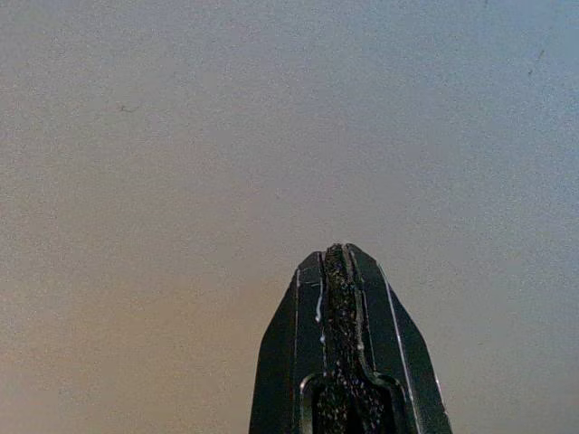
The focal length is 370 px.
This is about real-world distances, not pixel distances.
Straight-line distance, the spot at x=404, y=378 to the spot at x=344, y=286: 0.9 inches.
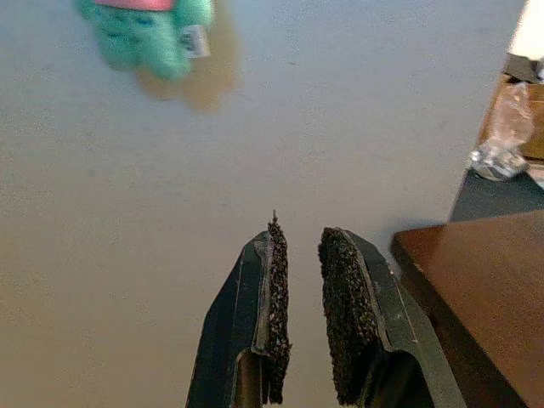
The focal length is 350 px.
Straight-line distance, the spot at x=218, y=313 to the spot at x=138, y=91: 7.3 inches.
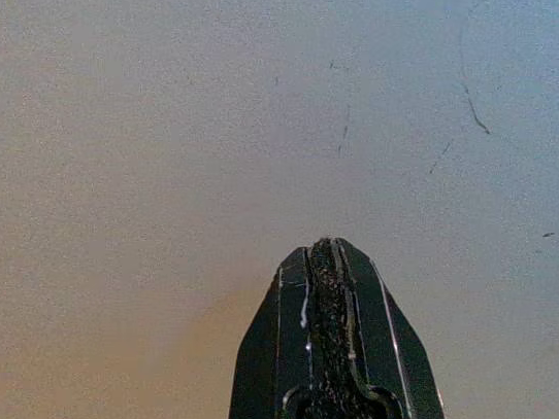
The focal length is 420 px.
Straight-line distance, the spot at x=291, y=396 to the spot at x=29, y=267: 4.2 inches.
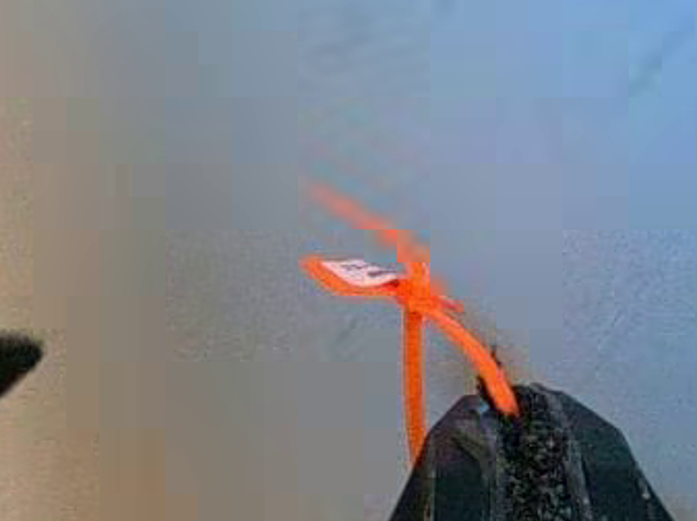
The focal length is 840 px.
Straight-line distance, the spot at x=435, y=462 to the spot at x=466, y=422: 0.4 inches.
